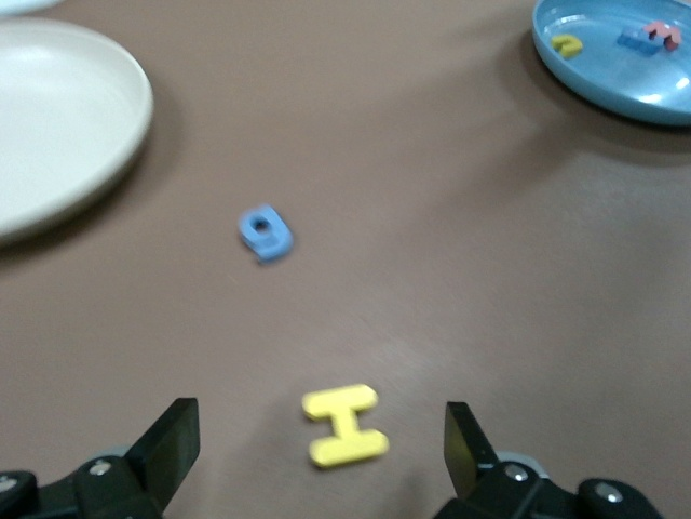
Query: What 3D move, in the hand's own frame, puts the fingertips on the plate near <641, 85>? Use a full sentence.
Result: The gripper should go 10.4 inches right, 7.8 inches up and 8.5 inches forward.
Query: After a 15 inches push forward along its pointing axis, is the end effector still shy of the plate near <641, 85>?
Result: No
